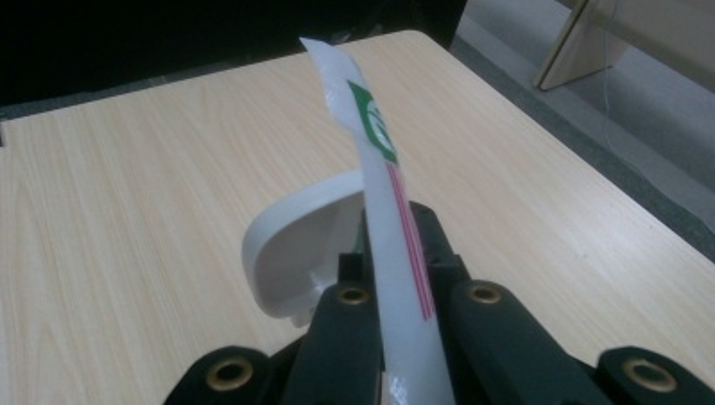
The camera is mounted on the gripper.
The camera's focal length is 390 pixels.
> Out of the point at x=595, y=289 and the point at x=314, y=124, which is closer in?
The point at x=595, y=289
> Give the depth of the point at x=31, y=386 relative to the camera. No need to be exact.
249 mm
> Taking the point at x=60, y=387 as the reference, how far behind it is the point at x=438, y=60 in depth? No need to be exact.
301 mm
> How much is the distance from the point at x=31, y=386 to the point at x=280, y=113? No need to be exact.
316 mm
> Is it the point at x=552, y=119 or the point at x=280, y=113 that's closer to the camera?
The point at x=280, y=113
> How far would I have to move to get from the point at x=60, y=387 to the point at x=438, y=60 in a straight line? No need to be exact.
538 mm
